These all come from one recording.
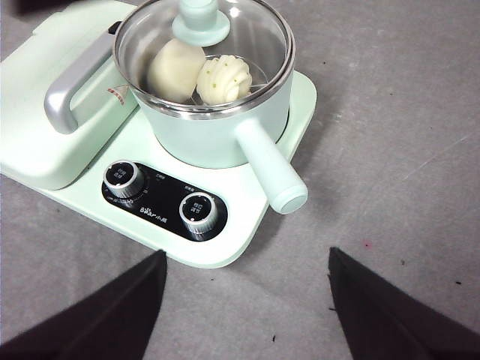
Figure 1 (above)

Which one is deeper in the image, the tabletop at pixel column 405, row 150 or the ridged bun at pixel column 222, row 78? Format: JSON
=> {"answer": "tabletop"}
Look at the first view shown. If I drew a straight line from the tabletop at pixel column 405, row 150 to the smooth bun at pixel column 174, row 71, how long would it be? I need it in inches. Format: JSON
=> {"answer_in": 11.1}
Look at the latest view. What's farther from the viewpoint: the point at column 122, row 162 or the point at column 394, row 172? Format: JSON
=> {"answer": "point at column 394, row 172"}
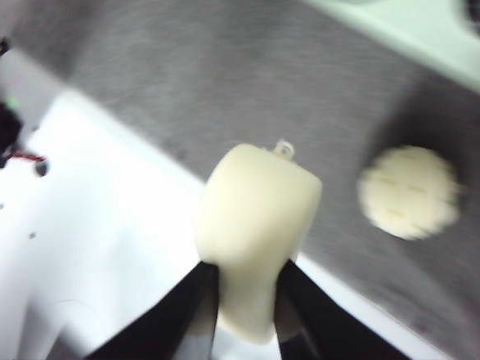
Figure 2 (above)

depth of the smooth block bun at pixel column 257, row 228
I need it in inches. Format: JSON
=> {"answer_in": 4.0}
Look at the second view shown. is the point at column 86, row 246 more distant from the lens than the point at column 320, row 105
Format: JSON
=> {"answer": true}
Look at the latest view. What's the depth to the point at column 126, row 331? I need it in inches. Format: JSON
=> {"answer_in": 3.0}
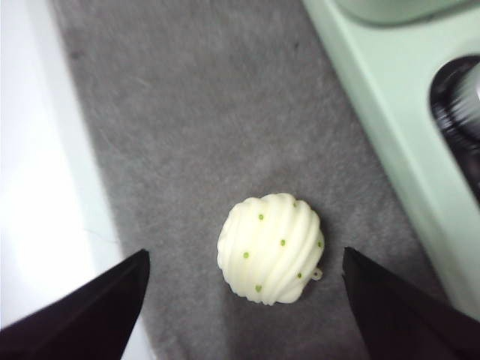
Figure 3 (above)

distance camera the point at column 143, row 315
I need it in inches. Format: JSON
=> {"answer_in": 7.3}
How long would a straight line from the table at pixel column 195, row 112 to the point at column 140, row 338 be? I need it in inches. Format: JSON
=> {"answer_in": 5.2}
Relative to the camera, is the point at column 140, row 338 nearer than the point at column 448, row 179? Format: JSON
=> {"answer": false}
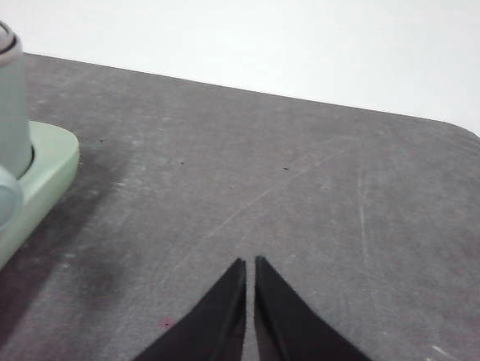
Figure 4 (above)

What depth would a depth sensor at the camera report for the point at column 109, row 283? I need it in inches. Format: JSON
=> {"answer_in": 10.7}
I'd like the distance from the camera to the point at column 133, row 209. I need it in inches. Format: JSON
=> {"answer_in": 13.7}
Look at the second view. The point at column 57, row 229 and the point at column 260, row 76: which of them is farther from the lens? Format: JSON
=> {"answer": "point at column 57, row 229"}
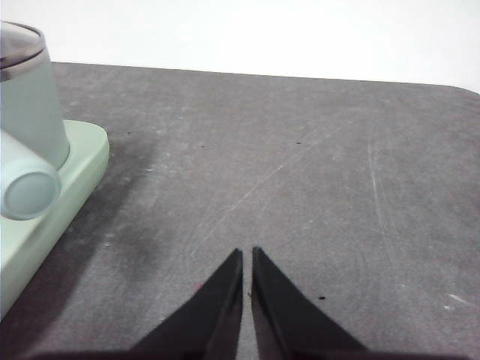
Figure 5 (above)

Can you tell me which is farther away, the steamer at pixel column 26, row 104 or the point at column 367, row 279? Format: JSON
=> {"answer": "point at column 367, row 279"}
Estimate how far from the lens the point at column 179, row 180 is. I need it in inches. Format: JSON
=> {"answer_in": 14.4}
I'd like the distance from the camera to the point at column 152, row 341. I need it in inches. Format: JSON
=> {"answer_in": 2.7}
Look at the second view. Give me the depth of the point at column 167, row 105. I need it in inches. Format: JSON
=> {"answer_in": 12.1}
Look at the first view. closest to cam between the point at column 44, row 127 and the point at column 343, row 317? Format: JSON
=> {"answer": "point at column 343, row 317"}
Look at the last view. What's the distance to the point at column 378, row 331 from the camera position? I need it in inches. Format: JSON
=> {"answer_in": 9.0}
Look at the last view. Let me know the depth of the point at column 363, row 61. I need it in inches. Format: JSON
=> {"answer_in": 25.7}
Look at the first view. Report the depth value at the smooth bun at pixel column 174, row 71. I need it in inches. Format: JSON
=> {"answer_in": 12.8}
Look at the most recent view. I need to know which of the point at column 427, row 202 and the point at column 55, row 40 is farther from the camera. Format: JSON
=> {"answer": "point at column 55, row 40"}
